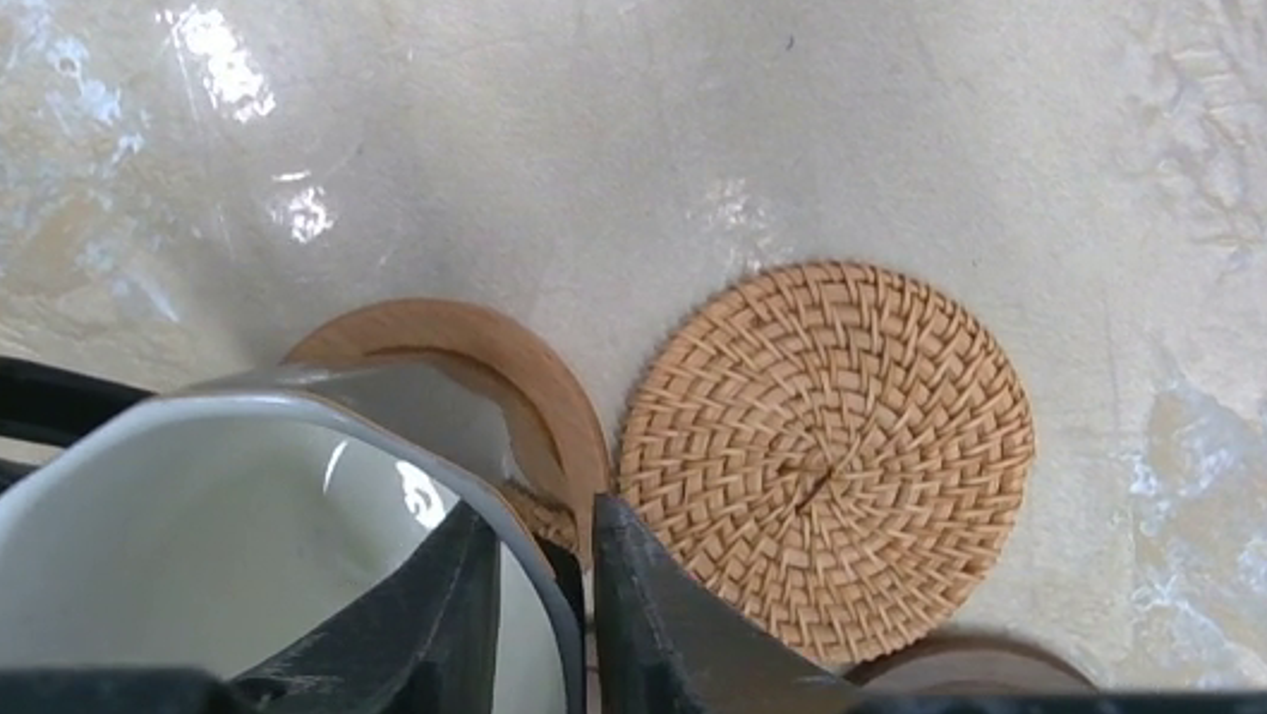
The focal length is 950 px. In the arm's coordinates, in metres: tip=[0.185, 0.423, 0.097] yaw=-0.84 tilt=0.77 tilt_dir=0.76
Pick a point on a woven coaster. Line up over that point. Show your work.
Woven coaster: at (829, 437)
Spot straight below the gripper: (555, 444)
Offset right in the picture ≈ 0.066 m
Offset up in the picture ≈ 0.003 m
Picture right, in the arm's axes = (cos(yaw), sin(yaw)) = (cos(-0.84), sin(-0.84)) = (0.667, -0.745)
Picture up, in the arm's axes = (-sin(yaw), cos(yaw)) = (0.745, 0.667)
Move = offset right · picture right + offset up · picture up = 0.066 · (0.667, -0.745) + 0.003 · (0.745, 0.667) = (0.046, -0.047) m
Target = tip + move = (0.185, 0.423) + (0.046, -0.047) = (0.231, 0.376) m
Distance to move = √(0.046² + (-0.047)²) = 0.066 m
Lined up before moving (within 0.02 m)? 0.066 ≥ 0.02, so no
